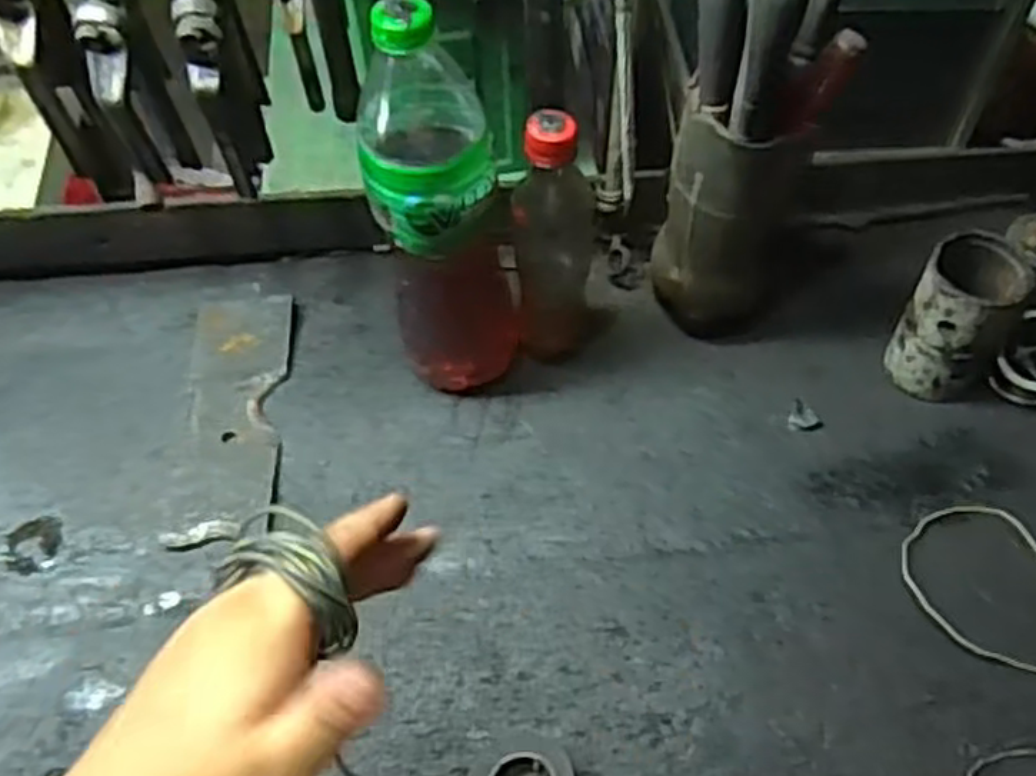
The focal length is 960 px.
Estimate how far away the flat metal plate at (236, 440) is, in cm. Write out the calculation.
Opposite edges: (255, 296), (215, 546)
Physical size ≈ 18.0 cm
Apparent size = √((255 - 215)² + (546 - 296)²) = 253 px
Depth = focal length × physical size / apparent size = 960 × 18.0 / 253 = 68.3 cm
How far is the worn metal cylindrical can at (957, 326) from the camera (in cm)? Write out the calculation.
Opposite edges: (1000, 236), (919, 400)
Physical size ≈ 13.2 cm
Apparent size = √((1000 - 919)² + (400 - 236)²) = 183 px
Depth = focal length × physical size / apparent size = 960 × 13.2 / 183 = 69.2 cm
